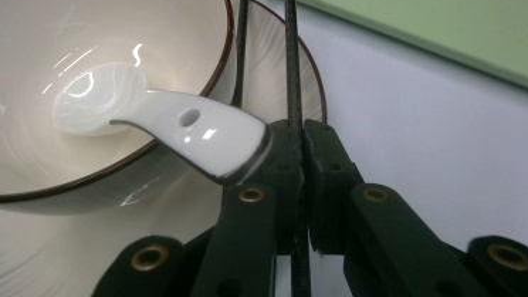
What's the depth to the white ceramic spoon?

6.7 centimeters

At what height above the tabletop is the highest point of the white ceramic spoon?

8.9 centimeters

